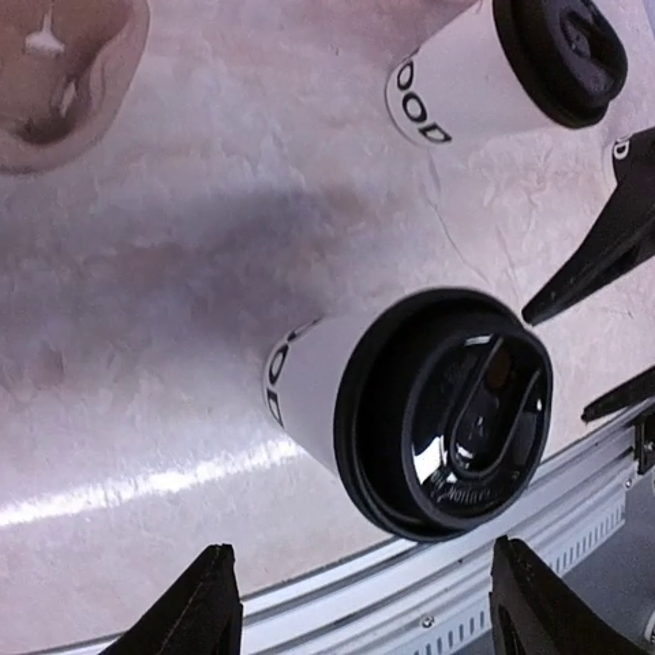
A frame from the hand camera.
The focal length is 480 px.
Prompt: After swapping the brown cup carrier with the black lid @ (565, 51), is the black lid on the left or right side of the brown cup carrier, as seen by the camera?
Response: left

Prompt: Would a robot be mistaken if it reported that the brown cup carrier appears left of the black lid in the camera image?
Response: no

